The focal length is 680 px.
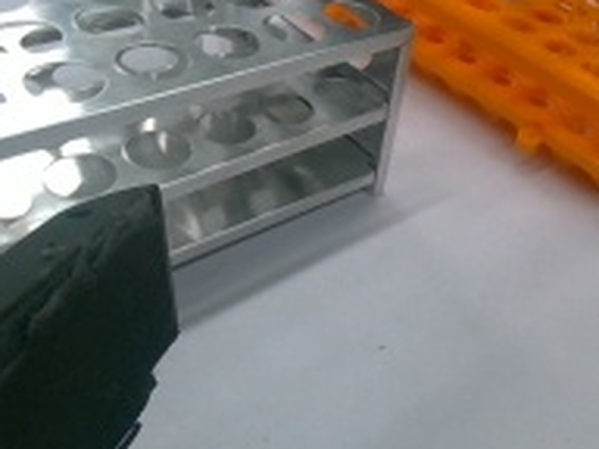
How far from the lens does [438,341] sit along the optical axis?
0.725ft

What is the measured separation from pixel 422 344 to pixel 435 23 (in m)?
0.178

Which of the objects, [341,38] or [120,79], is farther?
[341,38]

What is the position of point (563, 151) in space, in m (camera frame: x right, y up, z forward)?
(0.114, 0.032, 0.278)

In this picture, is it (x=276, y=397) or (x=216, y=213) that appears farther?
(x=216, y=213)

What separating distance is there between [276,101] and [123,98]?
0.206 ft

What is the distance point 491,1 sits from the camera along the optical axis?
309 mm

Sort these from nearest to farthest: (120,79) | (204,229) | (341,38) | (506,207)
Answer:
(120,79), (341,38), (204,229), (506,207)

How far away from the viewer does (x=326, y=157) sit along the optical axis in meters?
0.256

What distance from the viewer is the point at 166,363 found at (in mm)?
210

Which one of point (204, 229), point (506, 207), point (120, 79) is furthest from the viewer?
point (506, 207)

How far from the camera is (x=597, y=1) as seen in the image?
1.015 ft

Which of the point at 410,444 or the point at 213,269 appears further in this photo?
the point at 213,269

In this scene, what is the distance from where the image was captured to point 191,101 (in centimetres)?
18.8

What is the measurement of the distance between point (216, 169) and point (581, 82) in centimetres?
15.6

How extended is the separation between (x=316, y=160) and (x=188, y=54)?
72 millimetres

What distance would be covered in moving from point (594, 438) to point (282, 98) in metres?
0.148

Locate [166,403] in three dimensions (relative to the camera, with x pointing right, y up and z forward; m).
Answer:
(-0.035, -0.050, 0.200)

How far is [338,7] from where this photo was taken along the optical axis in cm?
23.1

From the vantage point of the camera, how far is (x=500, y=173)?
0.290 metres

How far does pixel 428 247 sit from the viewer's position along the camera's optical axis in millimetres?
253

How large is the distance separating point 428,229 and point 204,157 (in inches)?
3.73

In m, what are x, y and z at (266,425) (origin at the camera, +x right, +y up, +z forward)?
(-0.008, -0.056, 0.196)
